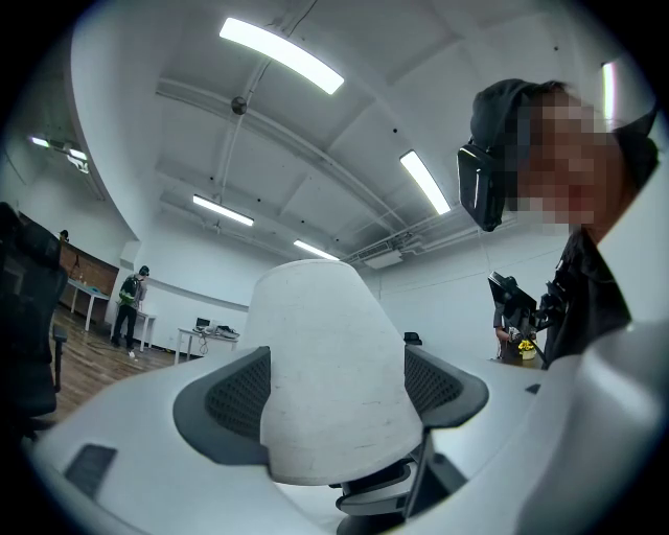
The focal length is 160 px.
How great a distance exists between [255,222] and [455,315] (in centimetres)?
492.6

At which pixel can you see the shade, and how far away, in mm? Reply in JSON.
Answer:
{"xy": [335, 376], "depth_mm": 88}

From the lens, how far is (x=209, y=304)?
10.005 ft

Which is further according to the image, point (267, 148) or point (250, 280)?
point (250, 280)

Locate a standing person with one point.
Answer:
(131,303)

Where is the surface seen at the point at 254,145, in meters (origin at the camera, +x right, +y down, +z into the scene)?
(-1.349, -2.053, 2.018)

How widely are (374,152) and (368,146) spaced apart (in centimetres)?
13.2

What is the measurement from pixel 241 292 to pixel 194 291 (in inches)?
44.14

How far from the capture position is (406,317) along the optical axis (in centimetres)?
366.1

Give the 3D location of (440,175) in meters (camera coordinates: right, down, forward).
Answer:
(1.766, -1.627, 2.158)

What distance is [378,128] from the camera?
5.657 ft

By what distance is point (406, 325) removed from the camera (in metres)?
3.590

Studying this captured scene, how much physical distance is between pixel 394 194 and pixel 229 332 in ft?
12.895

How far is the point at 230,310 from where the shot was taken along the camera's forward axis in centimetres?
331.3

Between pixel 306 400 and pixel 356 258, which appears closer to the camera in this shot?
pixel 306 400

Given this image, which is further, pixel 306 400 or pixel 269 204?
pixel 269 204

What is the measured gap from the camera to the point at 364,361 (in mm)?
94

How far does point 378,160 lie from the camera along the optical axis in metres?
2.213

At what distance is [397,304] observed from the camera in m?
3.932
